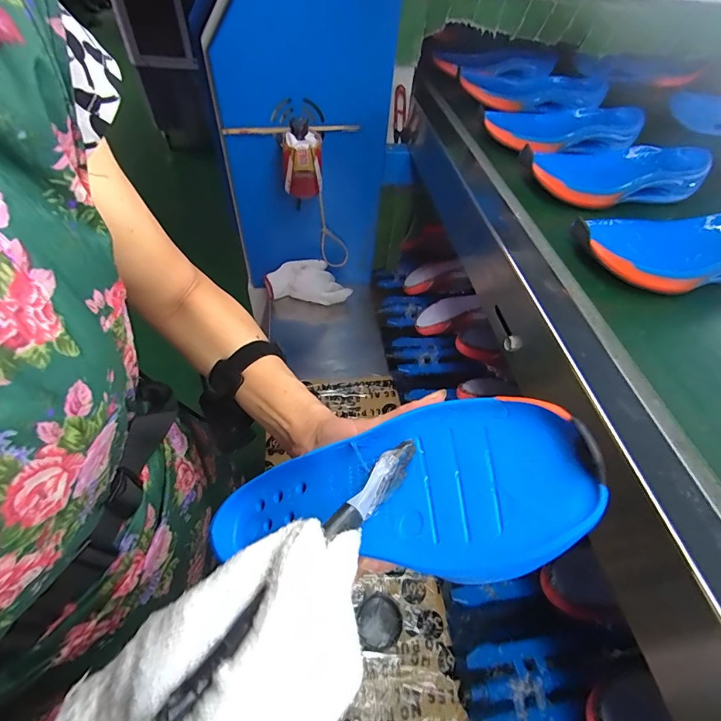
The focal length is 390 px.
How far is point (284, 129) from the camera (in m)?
0.658
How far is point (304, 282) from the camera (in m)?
0.821
